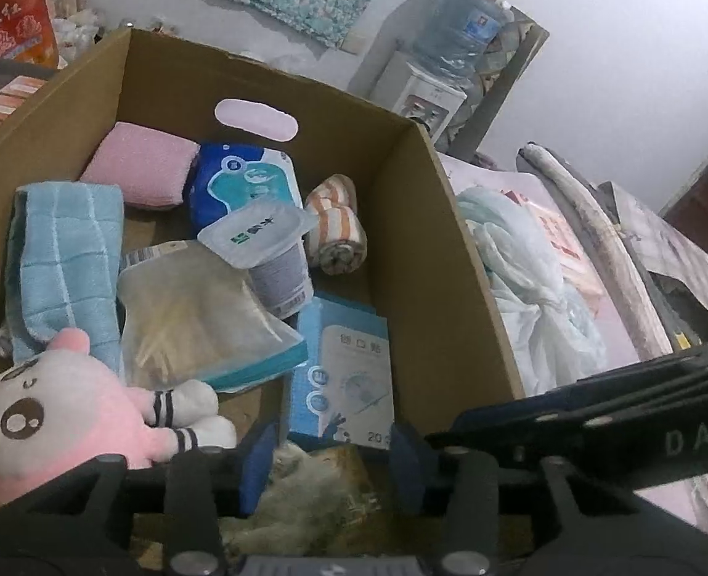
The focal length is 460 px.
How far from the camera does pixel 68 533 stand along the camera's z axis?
0.056m

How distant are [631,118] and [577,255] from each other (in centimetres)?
217.5

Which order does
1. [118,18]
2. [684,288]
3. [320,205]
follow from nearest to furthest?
[320,205]
[684,288]
[118,18]

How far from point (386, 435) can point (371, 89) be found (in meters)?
1.771

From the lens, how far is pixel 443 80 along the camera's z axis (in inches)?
62.23

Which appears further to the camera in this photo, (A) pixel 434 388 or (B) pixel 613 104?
(B) pixel 613 104

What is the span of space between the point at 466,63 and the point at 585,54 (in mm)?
844

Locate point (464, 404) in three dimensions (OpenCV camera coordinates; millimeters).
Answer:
(63, 65, 250)

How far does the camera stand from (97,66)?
0.925ft

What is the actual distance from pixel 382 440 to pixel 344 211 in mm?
189

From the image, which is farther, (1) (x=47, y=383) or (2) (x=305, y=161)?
(2) (x=305, y=161)

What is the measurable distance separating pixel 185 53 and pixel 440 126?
156.2 cm

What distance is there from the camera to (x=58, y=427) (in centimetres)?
14.4

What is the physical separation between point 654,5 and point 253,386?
2.546 metres

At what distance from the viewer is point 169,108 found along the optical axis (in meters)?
0.383

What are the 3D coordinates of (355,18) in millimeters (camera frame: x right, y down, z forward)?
(17, -1033, 1551)

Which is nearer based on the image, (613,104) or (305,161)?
(305,161)

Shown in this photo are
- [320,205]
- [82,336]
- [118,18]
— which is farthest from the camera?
[118,18]

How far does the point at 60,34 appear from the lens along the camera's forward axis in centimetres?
116.3

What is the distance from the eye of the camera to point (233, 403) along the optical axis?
264mm

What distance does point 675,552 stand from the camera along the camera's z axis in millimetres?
51

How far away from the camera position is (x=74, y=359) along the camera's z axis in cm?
17.3

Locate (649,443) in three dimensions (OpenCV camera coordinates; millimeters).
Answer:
(82, 41, 103)
